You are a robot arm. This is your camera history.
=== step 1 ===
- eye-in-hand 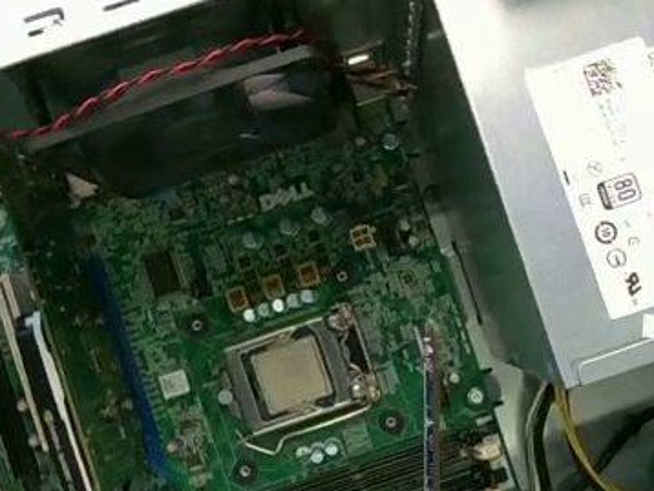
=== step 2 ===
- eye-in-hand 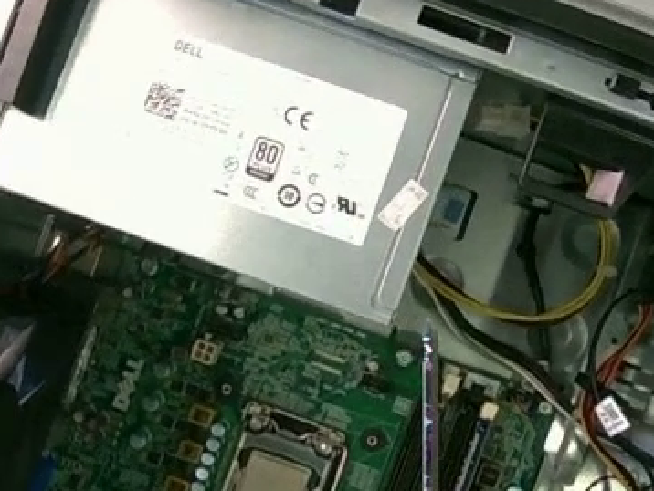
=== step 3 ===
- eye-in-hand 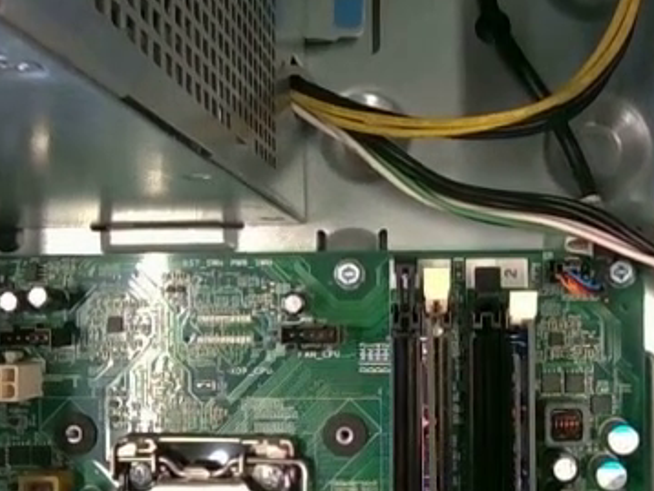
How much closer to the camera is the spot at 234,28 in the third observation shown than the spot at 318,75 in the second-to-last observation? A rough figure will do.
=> 0.08m
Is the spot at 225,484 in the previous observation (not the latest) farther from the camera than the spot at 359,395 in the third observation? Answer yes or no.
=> yes
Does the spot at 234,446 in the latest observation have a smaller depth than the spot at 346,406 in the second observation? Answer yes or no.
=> yes
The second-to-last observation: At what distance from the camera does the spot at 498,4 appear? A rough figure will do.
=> 0.20m
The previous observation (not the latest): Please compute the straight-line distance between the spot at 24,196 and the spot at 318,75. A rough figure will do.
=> 0.09m
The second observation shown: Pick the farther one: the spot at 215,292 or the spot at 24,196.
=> the spot at 215,292
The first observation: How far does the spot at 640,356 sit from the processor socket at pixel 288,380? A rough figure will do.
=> 0.18m
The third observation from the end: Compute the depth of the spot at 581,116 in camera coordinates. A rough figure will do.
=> 0.21m
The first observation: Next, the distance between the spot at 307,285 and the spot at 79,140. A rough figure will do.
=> 0.15m
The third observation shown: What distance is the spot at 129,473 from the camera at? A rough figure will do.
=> 0.20m
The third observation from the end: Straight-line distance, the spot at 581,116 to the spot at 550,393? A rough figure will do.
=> 0.16m
